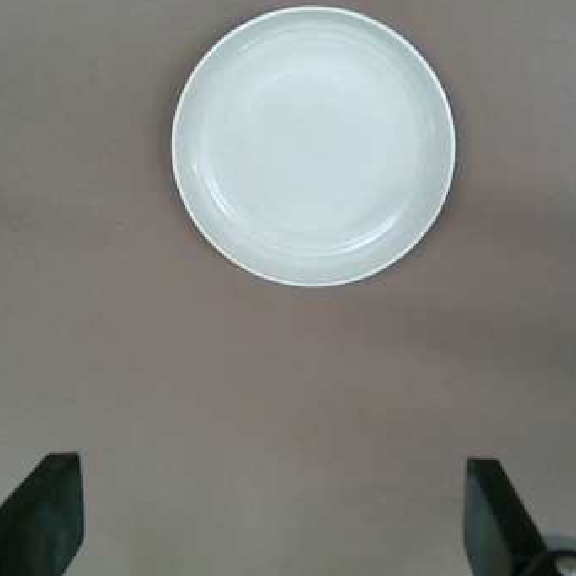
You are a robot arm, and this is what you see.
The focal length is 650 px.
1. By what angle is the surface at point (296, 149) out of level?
1°
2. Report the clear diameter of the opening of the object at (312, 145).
189 millimeters
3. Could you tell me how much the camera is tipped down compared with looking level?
67°
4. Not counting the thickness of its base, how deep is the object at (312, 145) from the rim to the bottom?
17 millimeters
